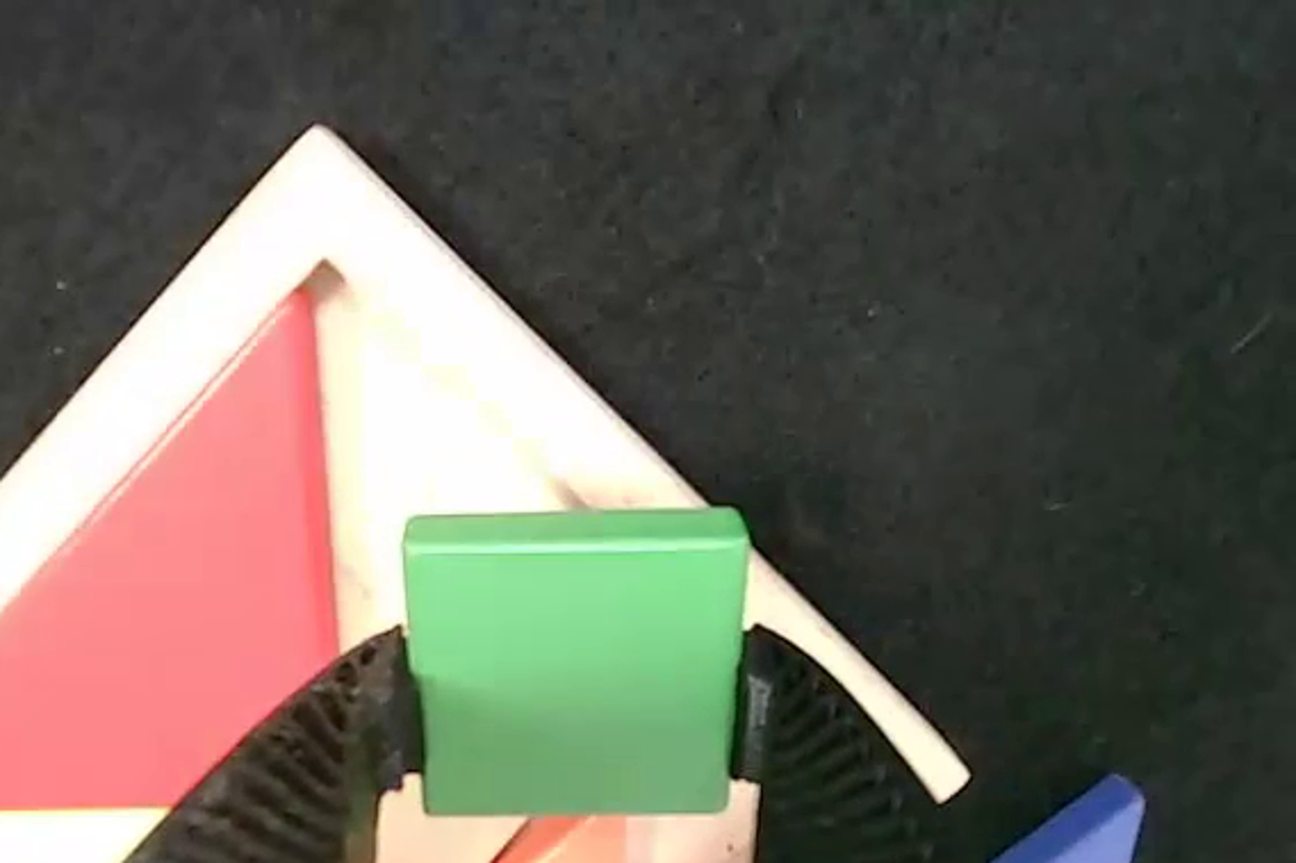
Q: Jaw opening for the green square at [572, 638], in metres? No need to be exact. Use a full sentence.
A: To grasp the green square at [572, 638], the gripper must open about 0.04 metres.
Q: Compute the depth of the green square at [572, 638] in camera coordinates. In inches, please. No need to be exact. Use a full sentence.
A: Looking through the camera, the green square at [572, 638] is about 5 inches away.
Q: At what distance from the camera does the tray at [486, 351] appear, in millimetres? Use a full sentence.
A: In camera coordinates, the tray at [486, 351] has a depth of 125 millimetres.
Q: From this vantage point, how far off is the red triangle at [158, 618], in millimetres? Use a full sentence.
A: The red triangle at [158, 618] appears at a camera distance of 133 millimetres.
